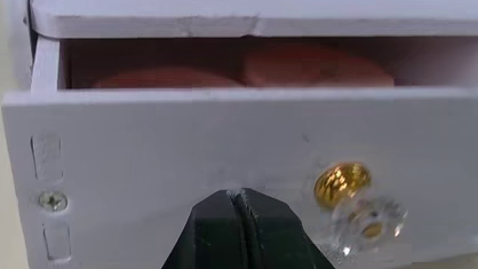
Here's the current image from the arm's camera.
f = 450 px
how far away is the makeup sponges from the camera in this shot
In m, please.
Roughly 0.159 m
How wide is the gold knob, so I know how far to open the claw in m?
Roughly 0.014 m
